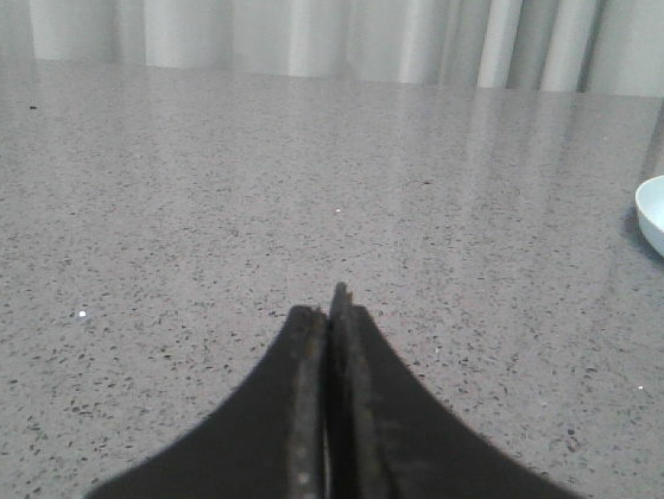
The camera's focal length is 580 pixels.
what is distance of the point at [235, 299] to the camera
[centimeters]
Roughly 27.1 cm.
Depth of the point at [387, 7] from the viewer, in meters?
Looks like 0.693 m.
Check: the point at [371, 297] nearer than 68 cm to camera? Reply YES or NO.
YES
